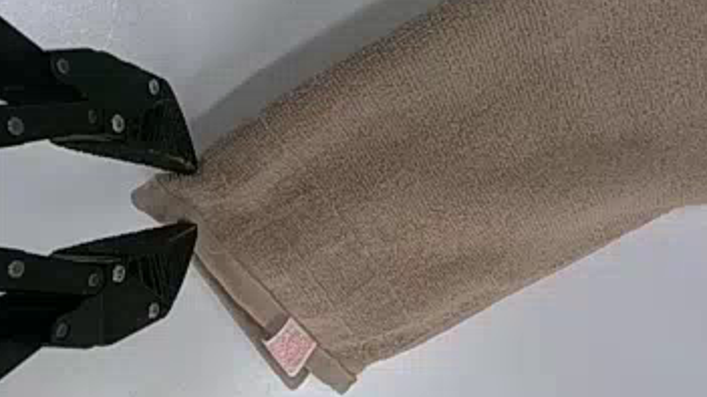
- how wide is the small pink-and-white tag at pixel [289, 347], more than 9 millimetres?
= Yes
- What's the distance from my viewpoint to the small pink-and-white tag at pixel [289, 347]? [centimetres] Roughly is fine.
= 25
